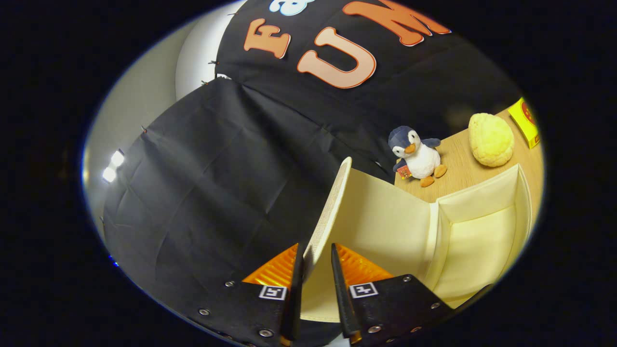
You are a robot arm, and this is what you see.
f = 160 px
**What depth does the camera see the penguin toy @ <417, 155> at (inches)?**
15.5in

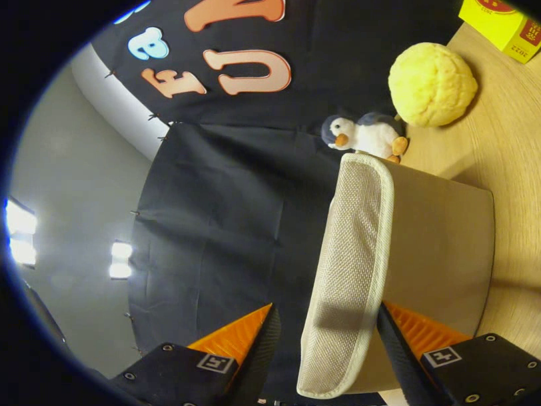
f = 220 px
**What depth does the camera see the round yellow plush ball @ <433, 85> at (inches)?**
7.2in

